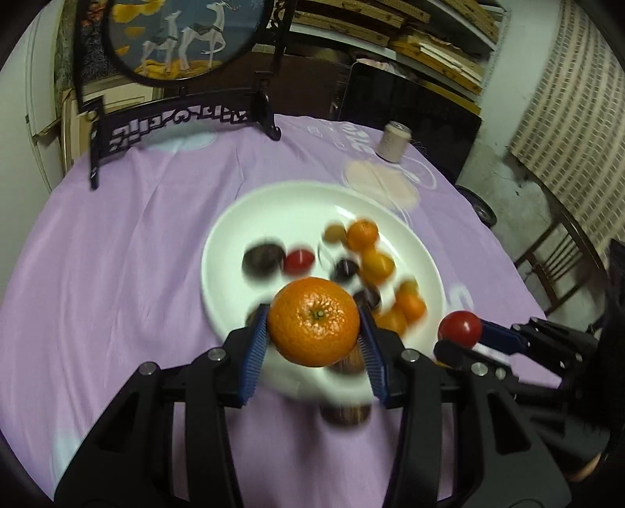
please estimate depth for the white plate at (234, 218)
Answer in a sentence. -> The white plate at (234, 218) has a depth from the camera of 244 mm.
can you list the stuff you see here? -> there's an orange citrus fruit, a white plate with small red, orange and dark fruits, a purple tablecloth, black grippers, a decorative black stand and a wooden chair.
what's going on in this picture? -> a black gripper is holding an orange citrus fruit above a white plate of small colorful fruits on a table with a purple cloth.
Is it the purple tablecloth at (116, 254) or pixel (300, 380) that's closer to the camera? Answer in a sentence. -> Comparing the purple tablecloth at (116, 254) with pixel (300, 380), the nearer to the camera is pixel (300, 380).
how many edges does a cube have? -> twelve edges
What's the distance from my viewpoint to the mandarin at (314, 320)? Answer in a sentence. -> The range from the camera to the mandarin at (314, 320) is 98 mm.
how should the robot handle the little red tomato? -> grip it gently from the sides with just enough force to keep it from slipping, since squeezing could burst it.
